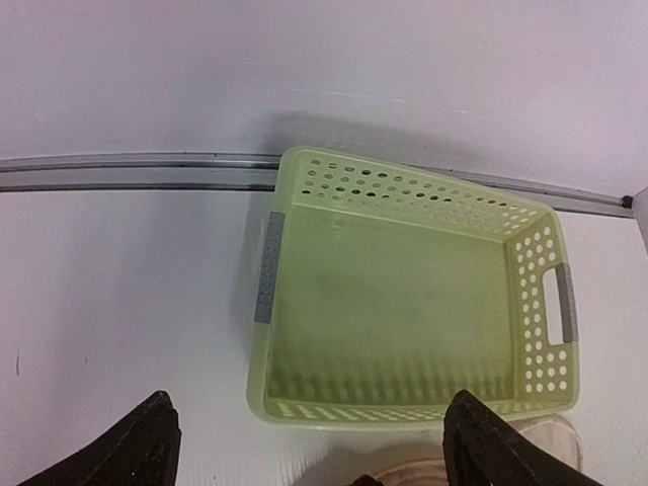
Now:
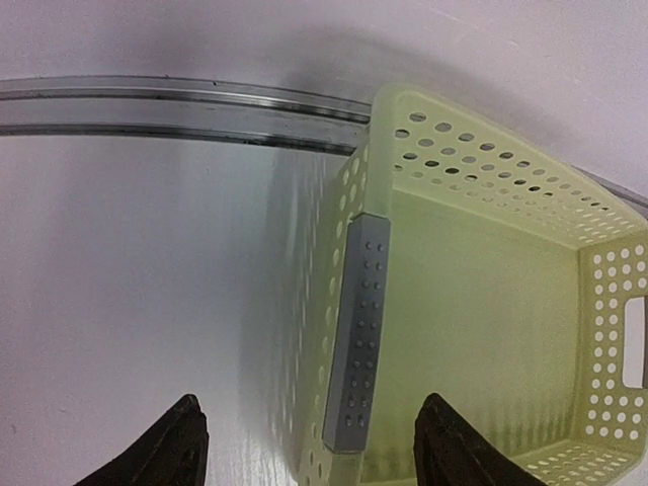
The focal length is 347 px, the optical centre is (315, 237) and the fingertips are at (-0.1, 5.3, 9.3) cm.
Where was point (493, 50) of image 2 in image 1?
[385, 107]
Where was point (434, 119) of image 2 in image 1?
[326, 162]
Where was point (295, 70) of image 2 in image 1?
[262, 142]
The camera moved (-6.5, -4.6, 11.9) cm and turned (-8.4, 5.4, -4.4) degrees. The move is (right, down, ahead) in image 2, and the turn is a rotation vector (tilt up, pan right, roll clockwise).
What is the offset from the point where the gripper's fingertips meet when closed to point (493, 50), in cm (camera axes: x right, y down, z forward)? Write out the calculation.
Match in image 1: (385, 107)
Lens distortion: too large to triangulate
Depth ≈ 17.9 cm
Right of the camera ≈ 11.4 cm
Down from the camera ≈ -12.0 cm
From the fingertips = (right, down, depth) - fingertips = (11.4, -12.0, 17.9) - (-0.1, 5.3, 9.3) = (11.5, -17.3, 8.6) cm
Between the fingers? no
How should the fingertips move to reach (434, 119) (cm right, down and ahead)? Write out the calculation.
Match in image 1: (326, 162)
Lens distortion: too large to triangulate
Depth ≈ 14.9 cm
Right of the camera ≈ 5.6 cm
Down from the camera ≈ -5.5 cm
From the fingertips = (right, down, depth) - fingertips = (5.6, -5.5, 14.9) - (-0.1, 5.3, 9.3) = (5.7, -10.8, 5.6) cm
Between the fingers? no
